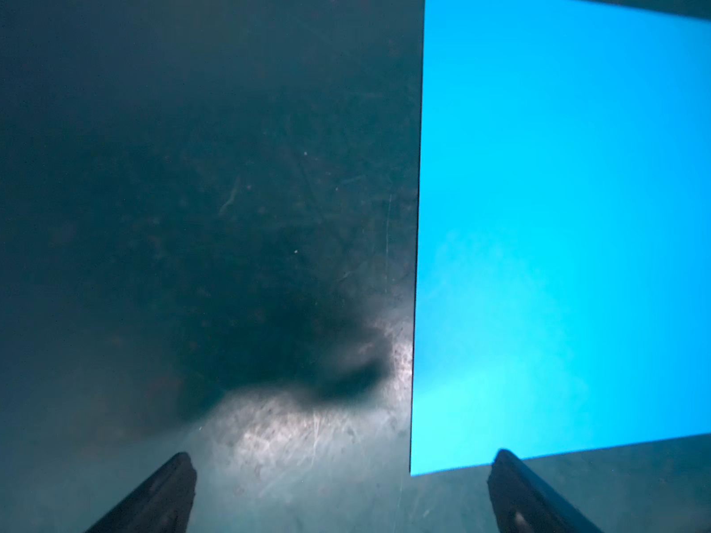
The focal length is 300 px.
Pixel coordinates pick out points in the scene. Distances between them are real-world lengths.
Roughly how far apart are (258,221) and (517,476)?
0.363 feet

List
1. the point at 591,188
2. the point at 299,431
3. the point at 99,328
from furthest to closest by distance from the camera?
the point at 591,188, the point at 299,431, the point at 99,328

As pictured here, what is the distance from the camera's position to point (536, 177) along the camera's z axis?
139mm

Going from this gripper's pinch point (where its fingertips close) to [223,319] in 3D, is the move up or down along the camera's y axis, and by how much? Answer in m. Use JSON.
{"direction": "up", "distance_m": 0.035}

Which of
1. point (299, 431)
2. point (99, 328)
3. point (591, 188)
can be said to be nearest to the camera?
point (99, 328)

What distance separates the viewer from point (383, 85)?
0.120 metres

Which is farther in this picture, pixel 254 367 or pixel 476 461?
pixel 476 461

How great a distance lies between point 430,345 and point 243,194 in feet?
0.327

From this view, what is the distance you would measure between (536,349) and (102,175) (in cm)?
19.5

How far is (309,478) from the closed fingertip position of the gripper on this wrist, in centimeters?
5.3

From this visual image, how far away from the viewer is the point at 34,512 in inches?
4.15

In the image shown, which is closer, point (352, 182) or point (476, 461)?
point (352, 182)

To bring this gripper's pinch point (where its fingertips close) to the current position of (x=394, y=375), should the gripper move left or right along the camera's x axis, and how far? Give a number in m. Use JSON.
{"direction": "right", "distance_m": 0.023}

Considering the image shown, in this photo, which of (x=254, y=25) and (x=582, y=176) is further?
(x=582, y=176)

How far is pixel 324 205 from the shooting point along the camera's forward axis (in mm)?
119

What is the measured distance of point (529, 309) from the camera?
0.145 meters

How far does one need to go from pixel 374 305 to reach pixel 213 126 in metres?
0.089

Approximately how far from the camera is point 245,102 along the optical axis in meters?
0.110

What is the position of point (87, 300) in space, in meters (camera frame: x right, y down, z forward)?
(-0.098, 0.012, 0.103)

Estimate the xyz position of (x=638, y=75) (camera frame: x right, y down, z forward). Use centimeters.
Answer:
(12.8, -8.1, 14.6)

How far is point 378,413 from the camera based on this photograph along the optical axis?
0.133 meters

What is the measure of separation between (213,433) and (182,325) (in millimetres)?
44

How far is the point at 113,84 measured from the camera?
10.0 centimetres

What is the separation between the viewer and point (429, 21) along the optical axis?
0.400 feet

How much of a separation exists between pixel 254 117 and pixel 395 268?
0.078m

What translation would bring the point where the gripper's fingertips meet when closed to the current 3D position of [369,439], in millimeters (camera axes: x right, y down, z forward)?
(12, 20, 42)

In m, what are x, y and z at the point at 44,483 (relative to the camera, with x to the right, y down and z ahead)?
(-0.120, 0.078, 0.105)
